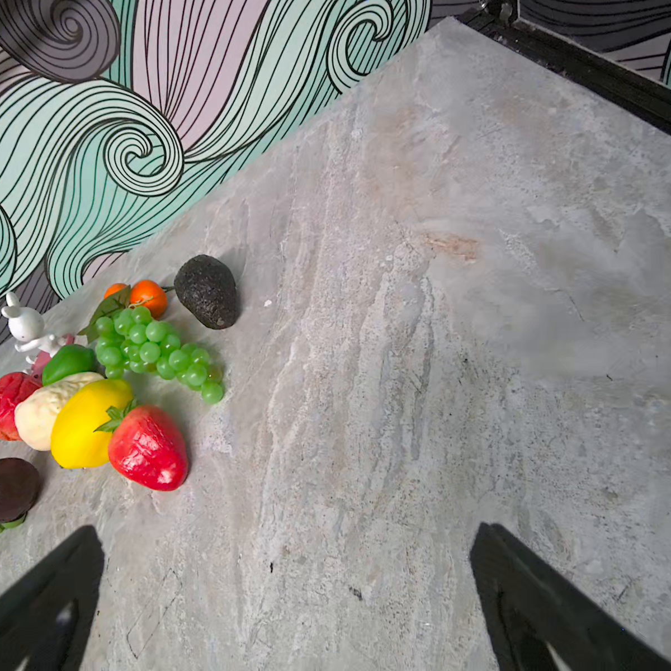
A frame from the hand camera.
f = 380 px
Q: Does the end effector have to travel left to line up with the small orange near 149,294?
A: yes
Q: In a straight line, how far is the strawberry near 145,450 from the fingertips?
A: about 9.6 inches
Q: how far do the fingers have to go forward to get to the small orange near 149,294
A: about 13.5 inches
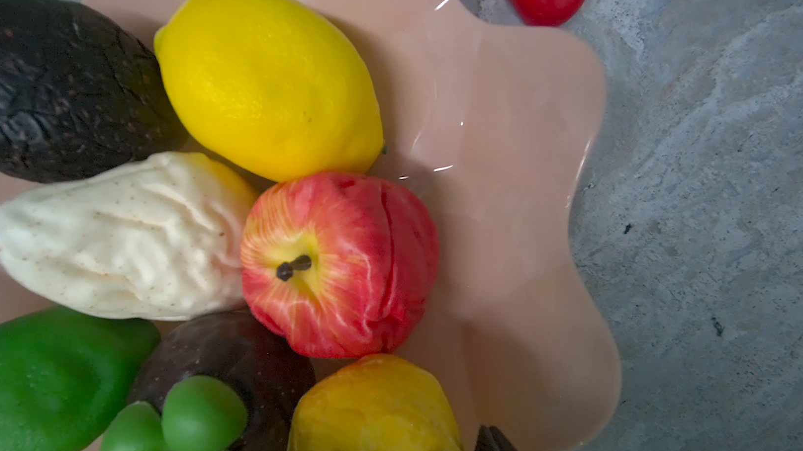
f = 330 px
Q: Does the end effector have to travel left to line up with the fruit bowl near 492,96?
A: no
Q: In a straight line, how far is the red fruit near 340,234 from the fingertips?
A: about 2.2 inches
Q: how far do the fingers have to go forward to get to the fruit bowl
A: about 3.2 inches
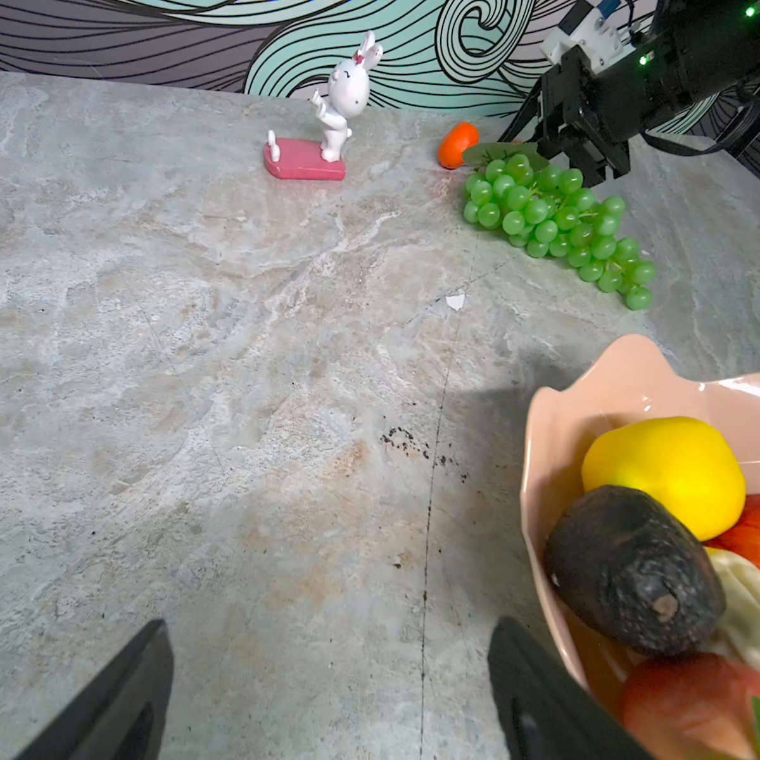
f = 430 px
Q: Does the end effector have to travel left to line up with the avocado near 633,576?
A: no
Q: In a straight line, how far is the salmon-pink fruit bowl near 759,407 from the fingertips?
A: about 12.2 inches
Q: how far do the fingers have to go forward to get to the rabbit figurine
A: about 14.5 inches
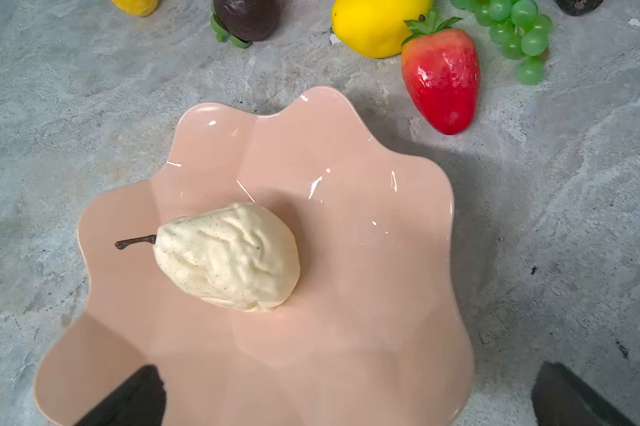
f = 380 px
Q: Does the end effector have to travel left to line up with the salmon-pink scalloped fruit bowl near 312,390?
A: yes
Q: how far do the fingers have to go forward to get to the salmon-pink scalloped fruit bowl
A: about 3.5 inches
